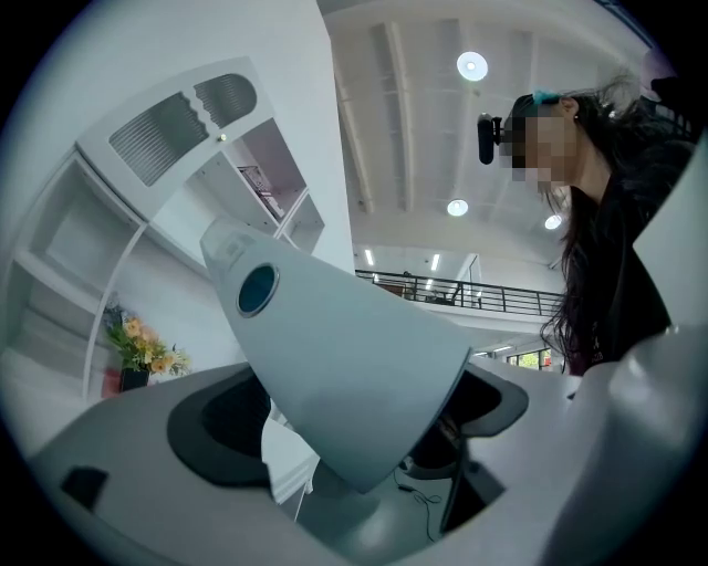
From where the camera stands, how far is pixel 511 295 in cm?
359.9

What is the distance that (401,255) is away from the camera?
6.204 metres

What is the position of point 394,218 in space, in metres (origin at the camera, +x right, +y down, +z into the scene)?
(1.391, -2.238, 5.710)

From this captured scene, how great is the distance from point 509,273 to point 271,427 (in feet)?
21.209

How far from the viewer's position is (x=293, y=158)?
0.706 m

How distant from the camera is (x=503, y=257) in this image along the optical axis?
14.541 feet

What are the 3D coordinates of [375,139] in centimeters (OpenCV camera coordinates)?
(54.7, -386.4, 376.7)

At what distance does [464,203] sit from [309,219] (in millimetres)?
4116

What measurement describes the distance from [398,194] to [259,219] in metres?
5.454

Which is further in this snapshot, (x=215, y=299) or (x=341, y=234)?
(x=341, y=234)

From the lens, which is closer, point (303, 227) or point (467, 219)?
point (303, 227)

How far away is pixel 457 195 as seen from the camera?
4.366 m

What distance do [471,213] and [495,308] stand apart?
3147mm

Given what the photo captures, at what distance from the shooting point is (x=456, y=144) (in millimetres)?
3178

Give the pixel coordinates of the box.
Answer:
[332, 366]

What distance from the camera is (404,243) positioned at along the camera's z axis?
5591mm

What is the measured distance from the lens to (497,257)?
451.2cm

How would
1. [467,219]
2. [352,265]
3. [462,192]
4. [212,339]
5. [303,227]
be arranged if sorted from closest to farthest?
[212,339], [303,227], [352,265], [462,192], [467,219]
